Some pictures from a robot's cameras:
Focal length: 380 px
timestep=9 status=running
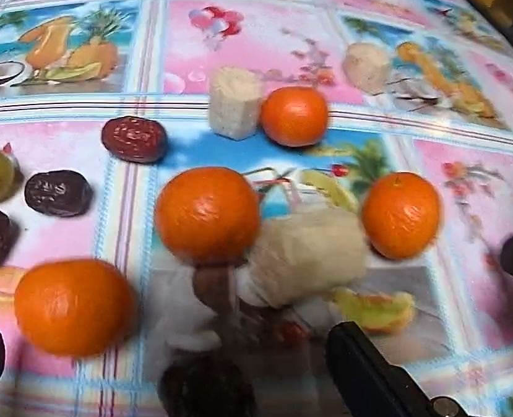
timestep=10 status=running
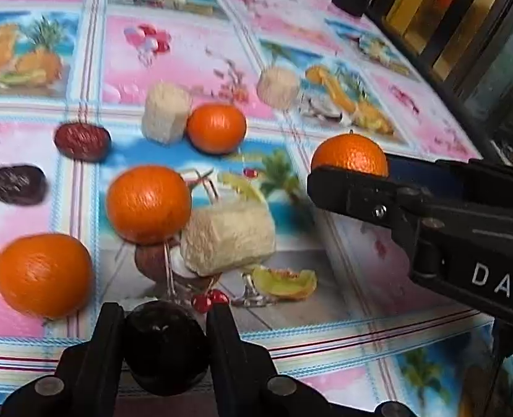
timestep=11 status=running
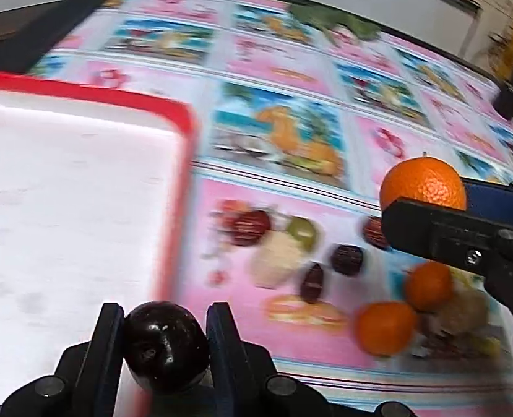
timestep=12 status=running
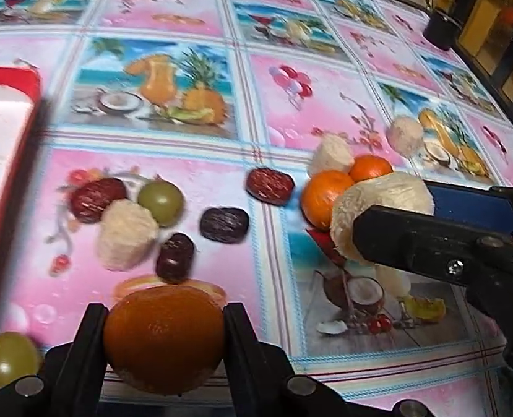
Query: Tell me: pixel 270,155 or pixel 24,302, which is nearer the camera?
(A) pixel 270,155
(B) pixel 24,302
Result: B
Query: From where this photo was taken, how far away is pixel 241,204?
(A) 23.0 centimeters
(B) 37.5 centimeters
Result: A
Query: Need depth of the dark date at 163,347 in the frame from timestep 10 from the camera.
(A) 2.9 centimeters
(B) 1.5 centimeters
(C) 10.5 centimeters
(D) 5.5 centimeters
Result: C
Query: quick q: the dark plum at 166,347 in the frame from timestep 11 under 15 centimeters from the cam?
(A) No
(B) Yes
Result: B
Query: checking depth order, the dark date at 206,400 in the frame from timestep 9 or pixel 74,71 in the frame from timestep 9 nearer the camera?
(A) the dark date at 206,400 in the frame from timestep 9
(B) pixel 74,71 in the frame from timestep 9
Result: A
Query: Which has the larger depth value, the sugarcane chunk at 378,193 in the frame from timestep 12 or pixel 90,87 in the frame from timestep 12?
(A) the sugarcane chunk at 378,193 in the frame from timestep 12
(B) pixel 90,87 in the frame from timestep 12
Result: B
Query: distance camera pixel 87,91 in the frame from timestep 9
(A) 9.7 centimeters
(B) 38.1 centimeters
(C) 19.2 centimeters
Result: C
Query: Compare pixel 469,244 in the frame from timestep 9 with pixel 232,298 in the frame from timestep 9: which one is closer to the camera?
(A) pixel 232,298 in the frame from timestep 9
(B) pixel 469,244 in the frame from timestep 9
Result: A
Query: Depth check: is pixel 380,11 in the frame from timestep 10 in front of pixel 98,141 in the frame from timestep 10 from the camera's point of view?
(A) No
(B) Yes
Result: A
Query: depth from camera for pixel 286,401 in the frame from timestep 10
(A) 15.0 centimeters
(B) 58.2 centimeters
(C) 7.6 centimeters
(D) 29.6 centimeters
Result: C
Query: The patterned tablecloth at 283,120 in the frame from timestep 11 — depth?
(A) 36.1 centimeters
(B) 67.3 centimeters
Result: A
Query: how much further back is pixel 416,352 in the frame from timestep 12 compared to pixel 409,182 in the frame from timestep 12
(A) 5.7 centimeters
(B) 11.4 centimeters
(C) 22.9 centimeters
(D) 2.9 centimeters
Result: A
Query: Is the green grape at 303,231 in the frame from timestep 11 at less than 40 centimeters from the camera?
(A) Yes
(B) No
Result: A
